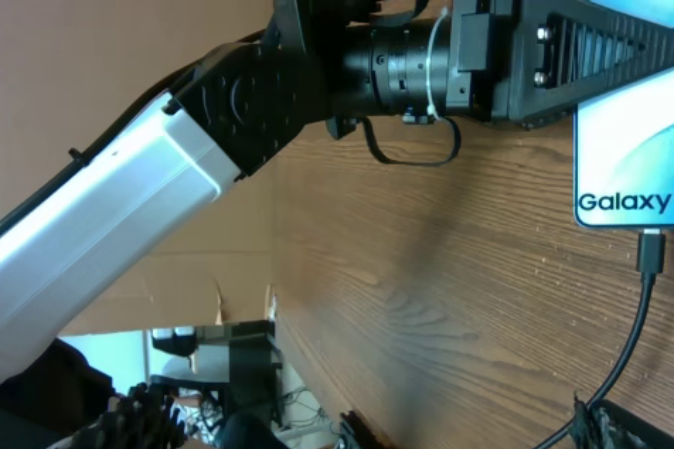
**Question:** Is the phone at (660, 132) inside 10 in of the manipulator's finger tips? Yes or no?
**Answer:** Yes.

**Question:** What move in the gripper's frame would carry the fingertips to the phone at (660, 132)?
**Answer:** Right: 5.5 in, up: 1.2 in, forward: 6.5 in.

